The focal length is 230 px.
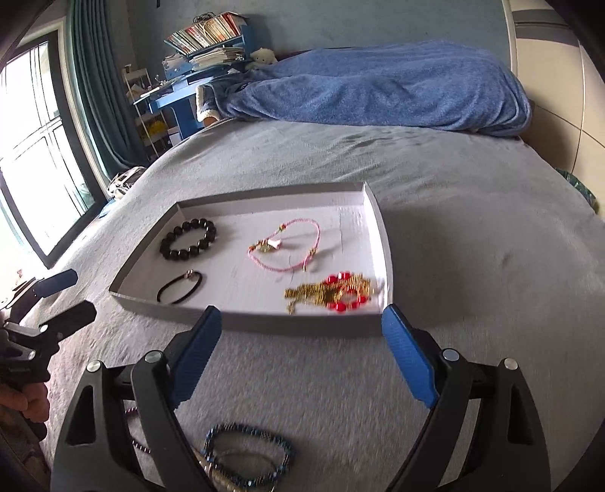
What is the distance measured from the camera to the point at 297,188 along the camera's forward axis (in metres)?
0.304

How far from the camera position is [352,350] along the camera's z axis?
0.168 meters

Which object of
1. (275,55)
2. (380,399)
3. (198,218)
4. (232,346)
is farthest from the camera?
(275,55)

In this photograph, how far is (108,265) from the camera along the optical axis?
29.9 cm

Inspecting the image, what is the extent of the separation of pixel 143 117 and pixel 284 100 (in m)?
1.664

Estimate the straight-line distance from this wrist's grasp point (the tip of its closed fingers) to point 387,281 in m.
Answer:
0.079

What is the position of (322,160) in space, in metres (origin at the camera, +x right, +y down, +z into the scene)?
(0.046, -0.177, 0.447)

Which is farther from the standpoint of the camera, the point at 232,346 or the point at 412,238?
the point at 412,238

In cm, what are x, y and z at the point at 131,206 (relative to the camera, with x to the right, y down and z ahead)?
(-39.8, -9.9, 44.1)

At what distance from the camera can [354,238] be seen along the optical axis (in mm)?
260

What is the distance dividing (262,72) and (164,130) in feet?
4.410

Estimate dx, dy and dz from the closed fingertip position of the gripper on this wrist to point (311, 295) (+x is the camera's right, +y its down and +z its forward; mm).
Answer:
(9, 6, 81)

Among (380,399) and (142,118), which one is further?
(142,118)

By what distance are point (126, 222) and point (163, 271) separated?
0.243 m

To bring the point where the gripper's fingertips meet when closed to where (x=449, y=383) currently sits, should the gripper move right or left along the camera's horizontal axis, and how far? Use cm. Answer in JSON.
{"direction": "right", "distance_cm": 4.8}

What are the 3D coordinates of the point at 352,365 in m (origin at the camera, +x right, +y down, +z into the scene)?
(0.040, 0.089, 0.159)

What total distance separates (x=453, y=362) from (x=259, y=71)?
1361mm

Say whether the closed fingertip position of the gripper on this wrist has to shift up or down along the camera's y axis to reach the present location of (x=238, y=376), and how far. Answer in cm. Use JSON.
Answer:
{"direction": "down", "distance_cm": 6.7}

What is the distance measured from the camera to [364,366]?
0.512 feet

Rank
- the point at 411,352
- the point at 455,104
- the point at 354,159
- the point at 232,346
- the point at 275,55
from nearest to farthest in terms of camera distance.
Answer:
the point at 411,352
the point at 232,346
the point at 354,159
the point at 455,104
the point at 275,55

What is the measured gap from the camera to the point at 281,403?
0.144 m

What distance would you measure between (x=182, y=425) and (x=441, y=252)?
1.003 ft

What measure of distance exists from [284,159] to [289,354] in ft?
1.349

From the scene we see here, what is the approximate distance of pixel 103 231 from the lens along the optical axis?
0.378 meters

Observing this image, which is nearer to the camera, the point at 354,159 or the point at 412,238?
the point at 412,238

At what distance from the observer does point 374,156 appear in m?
0.441

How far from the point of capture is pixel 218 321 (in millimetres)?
110
